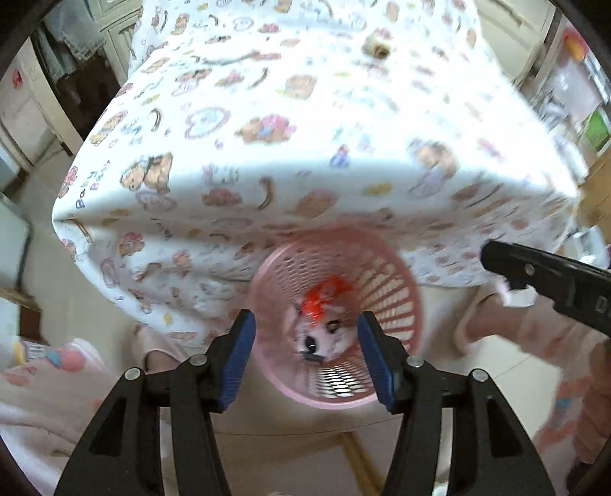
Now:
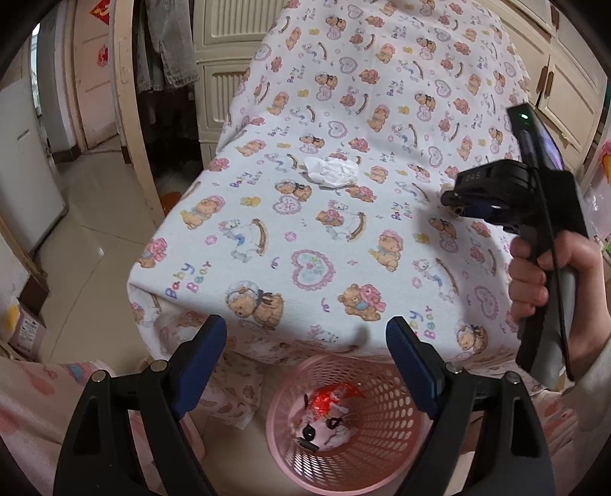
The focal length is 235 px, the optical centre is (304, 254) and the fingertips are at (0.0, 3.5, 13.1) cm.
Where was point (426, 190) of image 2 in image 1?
[349, 45]
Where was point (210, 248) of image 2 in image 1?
[111, 149]
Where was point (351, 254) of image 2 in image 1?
[251, 98]
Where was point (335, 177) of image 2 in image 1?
[237, 53]
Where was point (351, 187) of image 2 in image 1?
[255, 55]
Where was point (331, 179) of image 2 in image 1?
[232, 55]
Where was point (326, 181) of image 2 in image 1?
[227, 58]
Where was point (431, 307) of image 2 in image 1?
[362, 124]
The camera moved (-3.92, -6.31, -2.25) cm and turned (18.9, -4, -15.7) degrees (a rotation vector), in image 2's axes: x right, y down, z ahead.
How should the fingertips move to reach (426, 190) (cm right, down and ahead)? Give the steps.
Same point in image 1: (349, 45)
Lens distortion: too large to triangulate
Depth ≈ 27.3 cm
Right of the camera ≈ 16.3 cm
Down from the camera ≈ -8.6 cm
From the fingertips = (right, down, depth) - fingertips = (16.3, -8.6, 27.3) - (0.0, 3.5, 13.1) = (16.3, -12.1, 14.2) cm
Between the fingers? no
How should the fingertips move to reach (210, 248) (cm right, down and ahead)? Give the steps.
Same point in image 1: (111, 149)
Lens distortion: too large to triangulate
Depth ≈ 17.0 cm
Right of the camera ≈ -7.2 cm
Down from the camera ≈ -0.5 cm
From the fingertips = (right, down, depth) - fingertips = (-7.2, -0.5, 17.0) - (0.0, 3.5, 13.1) = (-7.2, -4.0, 3.9) cm
Between the fingers? no
